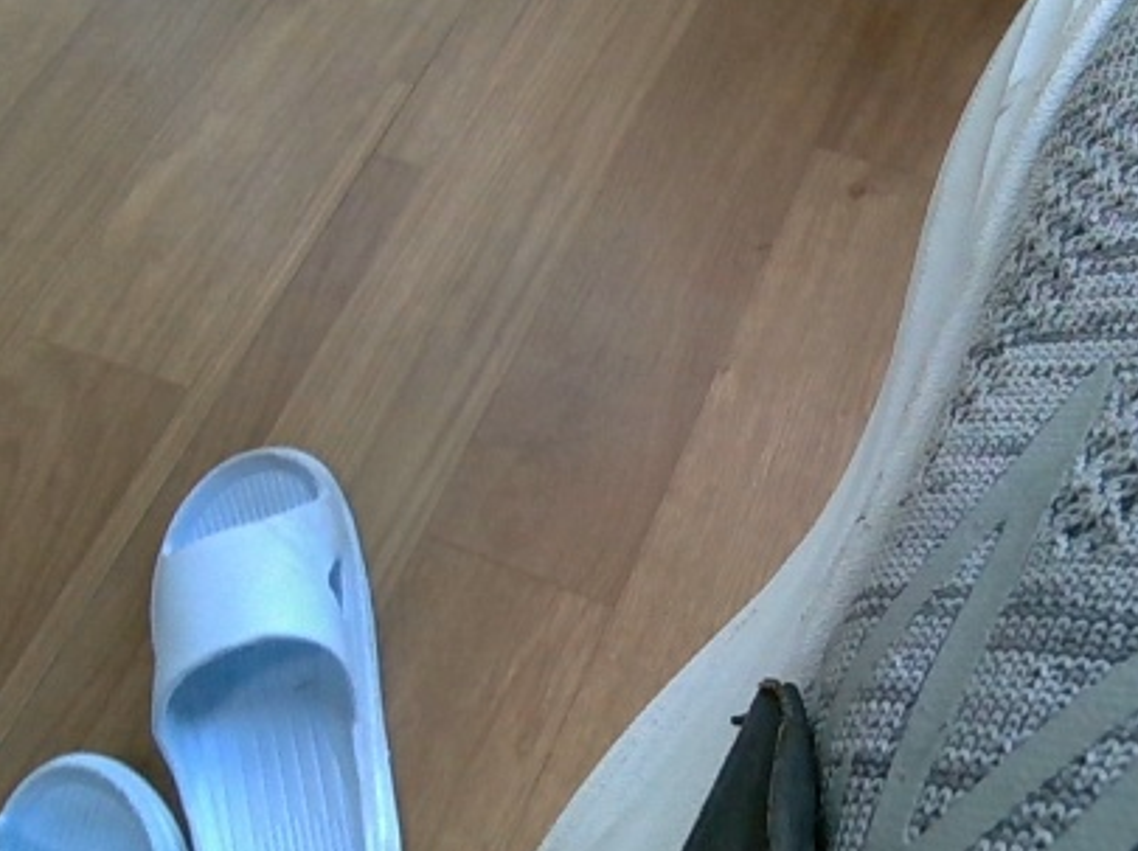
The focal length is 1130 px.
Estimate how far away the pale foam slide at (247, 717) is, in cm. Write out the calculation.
Real span ≈ 9.9 cm
Edge pixels: (156, 728), (380, 702)
Apparent span = √((380 − 156)² + (728 − 702)²) = 226 px
Distance from the camera = focal length × real span / apparent span = 1130 × 9.9 / 226 = 49.5 cm
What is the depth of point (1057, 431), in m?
0.09
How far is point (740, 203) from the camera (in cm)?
63.1
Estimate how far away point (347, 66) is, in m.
0.70
